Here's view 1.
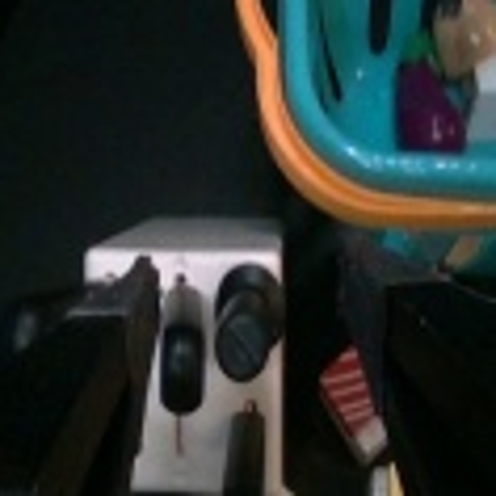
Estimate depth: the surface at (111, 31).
44.0 cm
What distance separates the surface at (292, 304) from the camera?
36.8 cm
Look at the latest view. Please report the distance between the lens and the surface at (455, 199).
25.1 cm
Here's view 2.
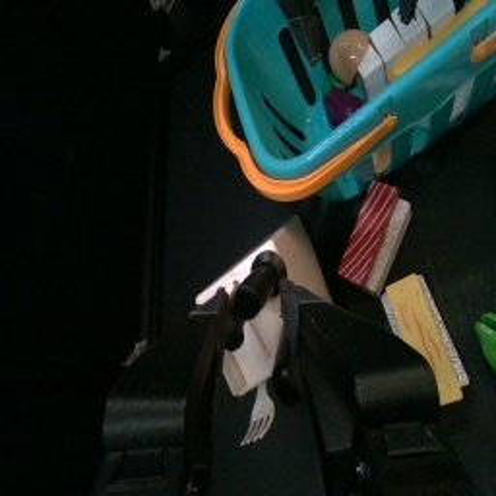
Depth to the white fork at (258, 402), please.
25.0 cm
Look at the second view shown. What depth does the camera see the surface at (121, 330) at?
39.3 cm
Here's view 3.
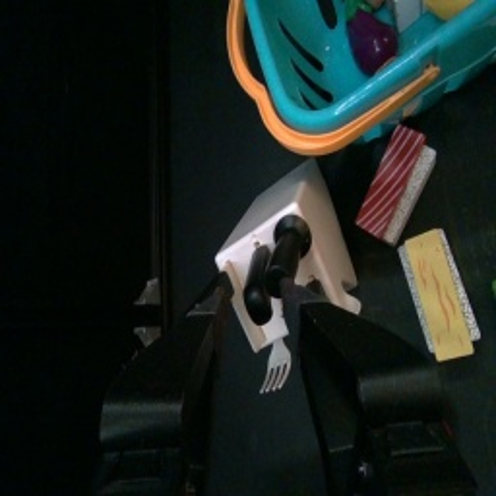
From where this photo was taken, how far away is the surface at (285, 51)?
26.8 cm
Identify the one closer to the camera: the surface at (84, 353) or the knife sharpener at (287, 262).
the knife sharpener at (287, 262)
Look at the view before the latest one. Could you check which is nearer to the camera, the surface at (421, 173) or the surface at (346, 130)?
the surface at (346, 130)
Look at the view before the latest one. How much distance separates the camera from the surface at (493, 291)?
24.1 cm
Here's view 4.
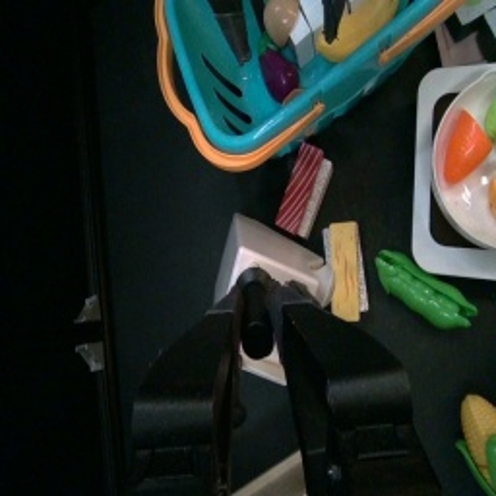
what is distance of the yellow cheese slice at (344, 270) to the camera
30.8 cm
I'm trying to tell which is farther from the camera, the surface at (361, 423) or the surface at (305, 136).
the surface at (305, 136)
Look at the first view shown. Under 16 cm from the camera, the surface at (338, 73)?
no
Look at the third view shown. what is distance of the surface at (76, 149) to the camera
34.8 cm
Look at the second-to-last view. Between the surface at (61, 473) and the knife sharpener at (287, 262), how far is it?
29.0 cm
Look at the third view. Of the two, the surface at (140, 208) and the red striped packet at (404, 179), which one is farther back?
the surface at (140, 208)
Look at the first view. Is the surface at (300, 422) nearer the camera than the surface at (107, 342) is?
no
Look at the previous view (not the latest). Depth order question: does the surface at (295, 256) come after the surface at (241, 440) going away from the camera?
no
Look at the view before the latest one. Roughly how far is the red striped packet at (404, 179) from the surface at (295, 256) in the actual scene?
15.0 cm
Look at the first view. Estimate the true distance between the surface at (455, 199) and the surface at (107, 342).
17.8 cm
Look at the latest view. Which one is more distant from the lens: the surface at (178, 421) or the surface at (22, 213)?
the surface at (22, 213)
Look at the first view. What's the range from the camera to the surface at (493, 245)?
31.0 cm
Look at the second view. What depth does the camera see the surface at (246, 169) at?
25.3 cm
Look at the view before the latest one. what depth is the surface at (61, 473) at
29.3 cm
